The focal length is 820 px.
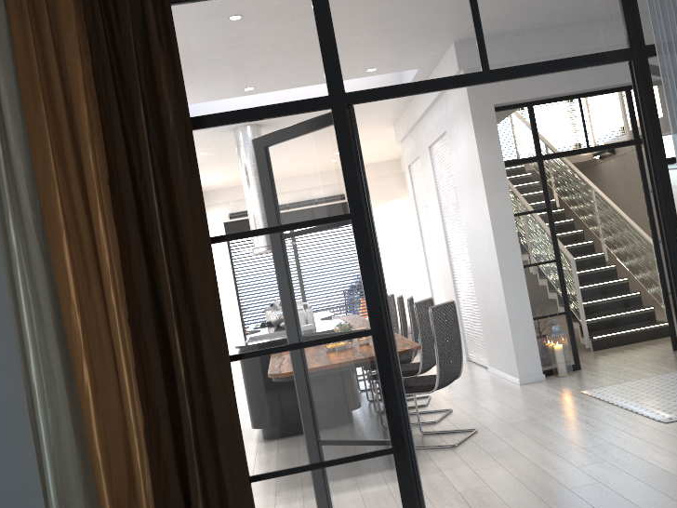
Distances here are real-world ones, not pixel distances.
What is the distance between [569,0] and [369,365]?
1873 millimetres

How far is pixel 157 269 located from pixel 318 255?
0.71 meters

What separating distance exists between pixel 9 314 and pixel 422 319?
4.18 meters

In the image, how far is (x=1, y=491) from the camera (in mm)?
3263

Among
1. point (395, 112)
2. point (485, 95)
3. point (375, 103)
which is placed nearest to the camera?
point (485, 95)

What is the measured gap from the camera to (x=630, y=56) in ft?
12.1

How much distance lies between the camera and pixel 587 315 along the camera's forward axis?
969 cm

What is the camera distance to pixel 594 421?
5.84 m

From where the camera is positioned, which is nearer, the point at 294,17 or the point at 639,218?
the point at 294,17

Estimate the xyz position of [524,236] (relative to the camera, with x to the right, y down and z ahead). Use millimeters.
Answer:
(1845, -171, 8103)

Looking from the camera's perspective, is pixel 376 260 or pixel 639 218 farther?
pixel 639 218

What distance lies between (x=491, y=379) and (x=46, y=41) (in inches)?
247

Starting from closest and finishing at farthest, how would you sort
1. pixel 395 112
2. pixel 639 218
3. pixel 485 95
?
pixel 485 95, pixel 395 112, pixel 639 218

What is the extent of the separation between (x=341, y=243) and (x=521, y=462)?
7.68 ft

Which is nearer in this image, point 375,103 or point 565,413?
point 565,413

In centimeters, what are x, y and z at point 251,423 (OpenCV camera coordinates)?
(-37, 73, 355)

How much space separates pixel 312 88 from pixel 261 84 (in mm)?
223

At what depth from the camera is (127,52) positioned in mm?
3218

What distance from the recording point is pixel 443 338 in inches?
236

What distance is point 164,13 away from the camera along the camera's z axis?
3.25 meters

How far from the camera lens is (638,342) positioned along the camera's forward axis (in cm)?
912

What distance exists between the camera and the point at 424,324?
22.8 ft

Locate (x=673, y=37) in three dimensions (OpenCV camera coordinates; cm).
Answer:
(143, -92, 347)
